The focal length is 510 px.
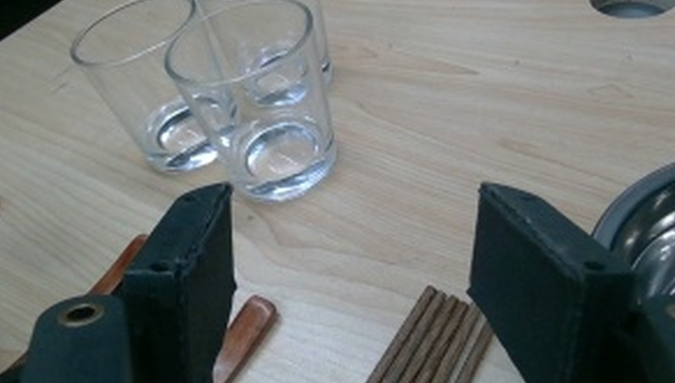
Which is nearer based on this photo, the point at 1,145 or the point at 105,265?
the point at 105,265

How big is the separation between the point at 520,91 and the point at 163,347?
272 mm

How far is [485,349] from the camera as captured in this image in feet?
0.657

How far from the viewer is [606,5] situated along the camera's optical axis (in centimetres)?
33.7

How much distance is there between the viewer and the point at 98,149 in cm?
34.3

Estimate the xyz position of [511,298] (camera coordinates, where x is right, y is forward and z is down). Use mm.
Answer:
(30, 88, 18)

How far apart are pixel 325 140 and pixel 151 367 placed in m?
0.206

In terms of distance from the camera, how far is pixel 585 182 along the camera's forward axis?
245mm

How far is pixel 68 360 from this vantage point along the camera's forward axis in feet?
0.188

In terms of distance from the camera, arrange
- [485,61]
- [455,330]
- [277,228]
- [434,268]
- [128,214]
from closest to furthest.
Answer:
[455,330]
[434,268]
[277,228]
[128,214]
[485,61]

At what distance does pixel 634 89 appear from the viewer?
0.280 meters

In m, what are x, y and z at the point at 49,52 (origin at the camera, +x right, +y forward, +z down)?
(-0.277, 0.468, -0.134)

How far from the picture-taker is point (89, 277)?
0.871ft

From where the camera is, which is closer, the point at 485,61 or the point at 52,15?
the point at 485,61

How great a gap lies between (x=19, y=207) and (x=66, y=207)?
0.038m

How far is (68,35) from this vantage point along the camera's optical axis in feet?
1.585

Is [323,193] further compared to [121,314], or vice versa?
[323,193]

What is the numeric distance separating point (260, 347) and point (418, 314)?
0.070 metres

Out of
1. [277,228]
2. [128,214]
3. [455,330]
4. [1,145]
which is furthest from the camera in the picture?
[1,145]

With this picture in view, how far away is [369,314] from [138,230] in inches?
5.73

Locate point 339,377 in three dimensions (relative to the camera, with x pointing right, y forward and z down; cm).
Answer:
(0.1, 20.4, 7.5)

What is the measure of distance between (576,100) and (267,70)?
174mm

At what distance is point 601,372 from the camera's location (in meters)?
0.074
